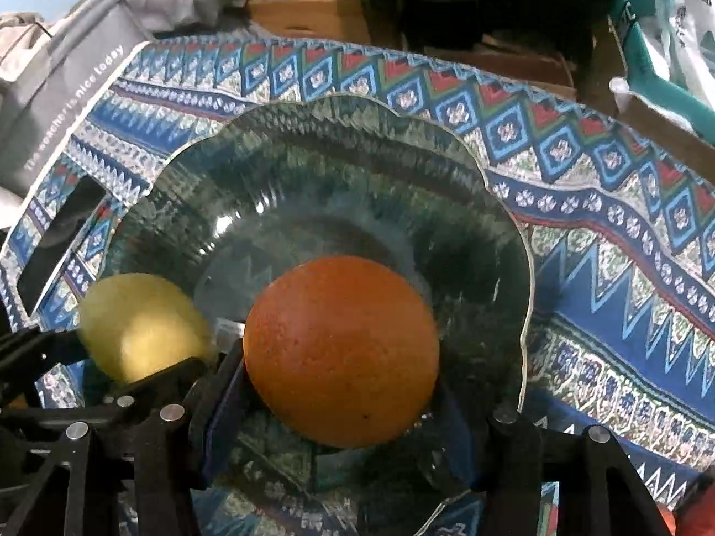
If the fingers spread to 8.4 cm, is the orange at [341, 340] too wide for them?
no
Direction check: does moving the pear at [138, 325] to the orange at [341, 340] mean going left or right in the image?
right
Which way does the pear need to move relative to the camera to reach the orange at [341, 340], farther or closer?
closer
